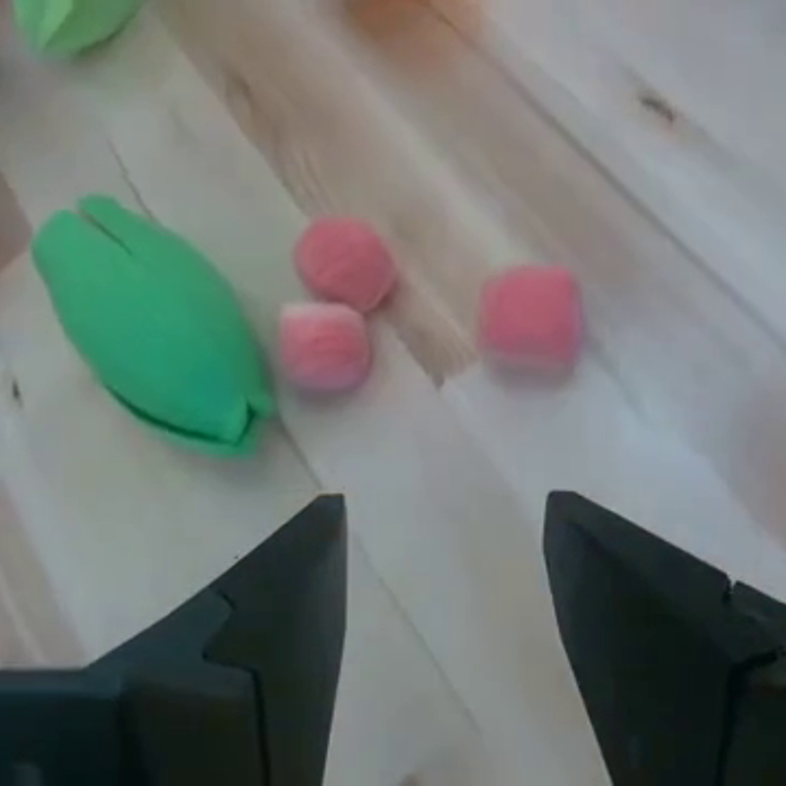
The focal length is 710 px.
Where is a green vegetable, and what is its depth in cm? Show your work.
Pixel: (156, 328)
Opposite edges: (74, 213), (251, 449)
Apparent size = √((251 − 74)² + (449 − 213)²) = 295 px
Real size ≈ 8.8 cm
Depth = focal length × real size ÷ apparent size = 710 × 8.8 ÷ 295 = 21.2 cm
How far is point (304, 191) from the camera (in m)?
0.238
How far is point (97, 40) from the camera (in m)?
0.277
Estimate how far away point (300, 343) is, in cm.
19.8
